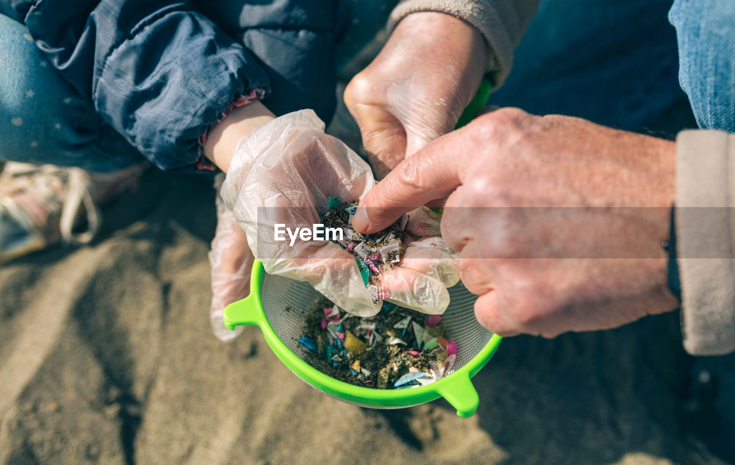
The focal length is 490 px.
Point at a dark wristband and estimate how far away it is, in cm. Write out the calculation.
Location: (672, 259)
Edges: (671, 205), (679, 301)
Span in the image = sqrt((679 - 671)^2 + (301 - 205)^2) = 96 px
True span: about 4.3 cm
Distance = focal length * true span / span in the image = 490 * 4.3 / 96 = 21.9 cm
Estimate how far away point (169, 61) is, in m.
0.312
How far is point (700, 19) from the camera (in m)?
0.274
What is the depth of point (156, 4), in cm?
32.0
